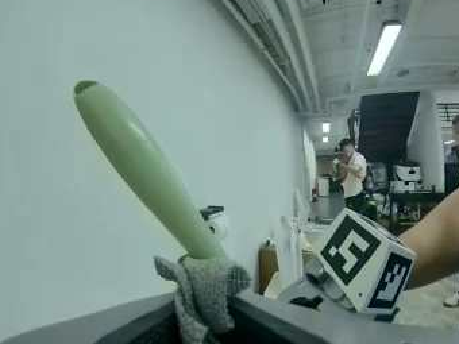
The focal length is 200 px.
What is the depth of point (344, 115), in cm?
440.0
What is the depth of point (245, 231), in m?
1.402
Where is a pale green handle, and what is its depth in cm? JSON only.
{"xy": [120, 135], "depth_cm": 8.2}
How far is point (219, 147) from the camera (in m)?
1.129
